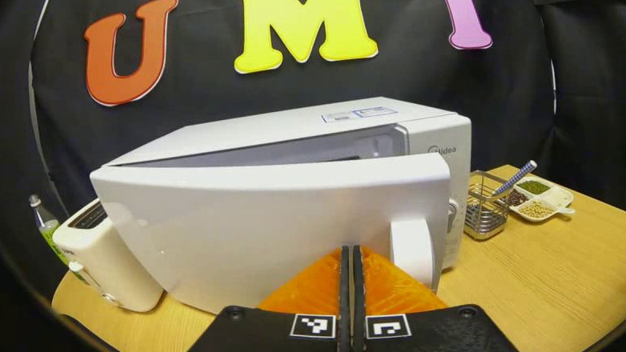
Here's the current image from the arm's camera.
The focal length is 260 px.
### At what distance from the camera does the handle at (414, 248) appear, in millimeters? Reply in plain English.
The camera sees the handle at (414, 248) at a depth of 123 mm.

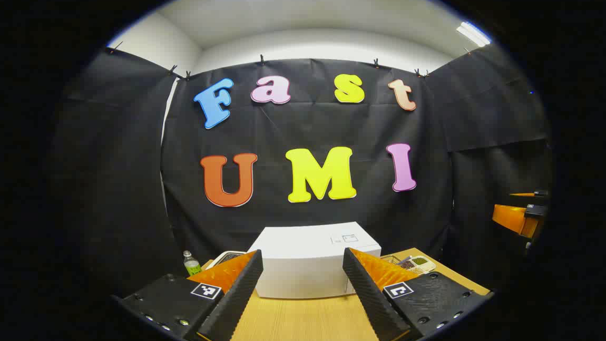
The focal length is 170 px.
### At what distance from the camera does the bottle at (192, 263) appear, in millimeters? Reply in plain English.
The camera sees the bottle at (192, 263) at a depth of 399 mm.

